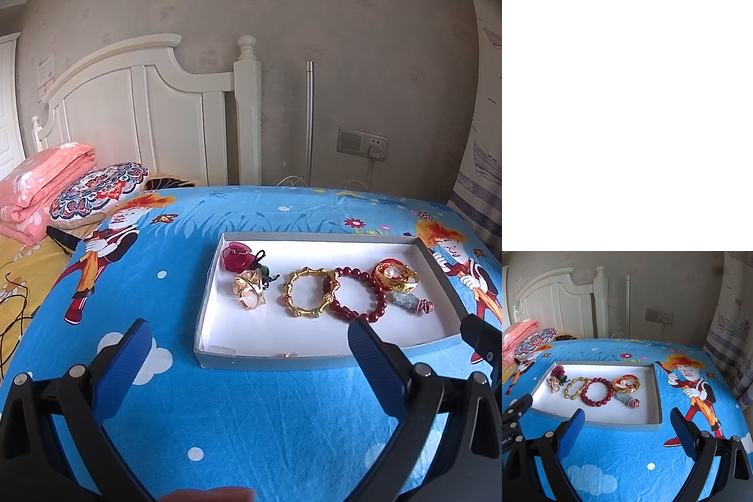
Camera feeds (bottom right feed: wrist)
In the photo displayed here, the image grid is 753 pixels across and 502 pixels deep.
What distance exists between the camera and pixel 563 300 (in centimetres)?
71.1

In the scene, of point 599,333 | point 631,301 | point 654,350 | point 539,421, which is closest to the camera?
point 539,421

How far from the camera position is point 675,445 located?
173 millimetres

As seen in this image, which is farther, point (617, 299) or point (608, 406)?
point (617, 299)

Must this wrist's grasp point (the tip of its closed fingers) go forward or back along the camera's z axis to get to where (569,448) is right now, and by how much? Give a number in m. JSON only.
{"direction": "back", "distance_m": 0.058}

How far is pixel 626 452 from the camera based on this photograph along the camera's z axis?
16.9 centimetres

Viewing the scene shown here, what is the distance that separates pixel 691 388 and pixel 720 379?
0.486 feet

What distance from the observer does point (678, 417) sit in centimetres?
8.9

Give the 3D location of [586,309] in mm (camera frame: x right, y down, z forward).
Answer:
(-292, -485, 724)

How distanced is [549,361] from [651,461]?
438 millimetres

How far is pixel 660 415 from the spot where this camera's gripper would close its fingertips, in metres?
0.091

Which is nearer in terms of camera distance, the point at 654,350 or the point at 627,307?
the point at 654,350

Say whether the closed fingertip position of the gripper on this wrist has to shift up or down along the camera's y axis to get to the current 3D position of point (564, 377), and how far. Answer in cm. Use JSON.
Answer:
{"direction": "up", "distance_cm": 3.7}

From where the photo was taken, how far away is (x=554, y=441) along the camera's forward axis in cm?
6.3

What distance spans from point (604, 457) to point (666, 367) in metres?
0.290

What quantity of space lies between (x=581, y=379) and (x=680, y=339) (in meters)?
0.692

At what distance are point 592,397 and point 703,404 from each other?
261mm

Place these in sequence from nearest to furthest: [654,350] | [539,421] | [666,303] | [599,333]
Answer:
[539,421]
[654,350]
[666,303]
[599,333]

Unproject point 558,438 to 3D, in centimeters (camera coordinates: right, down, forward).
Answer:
(-4.7, 4.2, 6.3)

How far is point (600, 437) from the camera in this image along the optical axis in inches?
7.41

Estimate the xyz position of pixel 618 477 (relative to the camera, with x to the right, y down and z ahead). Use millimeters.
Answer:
(-13, 155, 134)

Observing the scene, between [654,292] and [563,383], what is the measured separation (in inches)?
27.47

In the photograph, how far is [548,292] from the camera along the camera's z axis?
0.675 metres

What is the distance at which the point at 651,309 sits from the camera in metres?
0.661

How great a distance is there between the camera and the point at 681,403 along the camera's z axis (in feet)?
0.799

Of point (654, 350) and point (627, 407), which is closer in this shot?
point (627, 407)

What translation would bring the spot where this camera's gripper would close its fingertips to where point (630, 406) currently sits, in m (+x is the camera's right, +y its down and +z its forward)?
(0.005, 0.023, 0.108)
